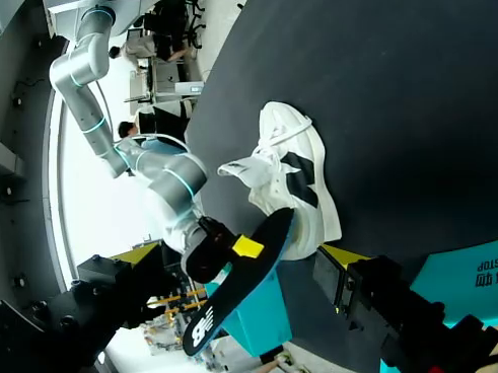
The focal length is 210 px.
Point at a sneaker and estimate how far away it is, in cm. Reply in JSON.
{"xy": [283, 174], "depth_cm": 33.1}
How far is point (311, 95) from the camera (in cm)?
35.1
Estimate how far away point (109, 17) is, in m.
0.489
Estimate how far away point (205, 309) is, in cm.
23.9
